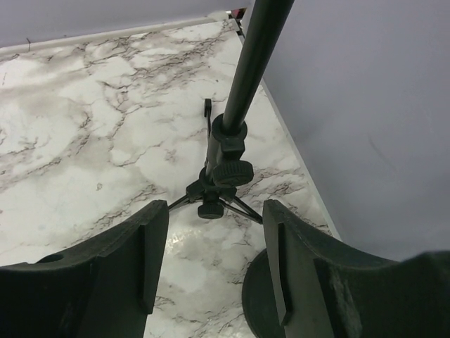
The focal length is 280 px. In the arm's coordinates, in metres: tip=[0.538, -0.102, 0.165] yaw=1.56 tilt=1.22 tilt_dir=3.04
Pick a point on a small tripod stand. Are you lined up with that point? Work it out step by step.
Small tripod stand: at (230, 152)
Spot straight below the gripper: (187, 235)
Error right in the image ≈ 0.004 m
Error up in the image ≈ 0.025 m
Image right, in the arm's axes = (cos(yaw), sin(yaw)) = (cos(1.56), sin(1.56)) = (0.011, 1.000)
Image up, in the arm's axes = (-sin(yaw), cos(yaw)) = (-1.000, 0.011)
Move = error right × image right + error up × image up = 0.004 × (0.011, 1.000) + 0.025 × (-1.000, 0.011) = (-0.025, 0.004) m
New position = tip + move = (0.538, -0.102) + (-0.025, 0.004) = (0.513, -0.098) m
Distance to move = √((-0.025)² + 0.004²) = 0.025 m
Lined up (within 0.02 m)? 0.025 ≥ 0.02, so no
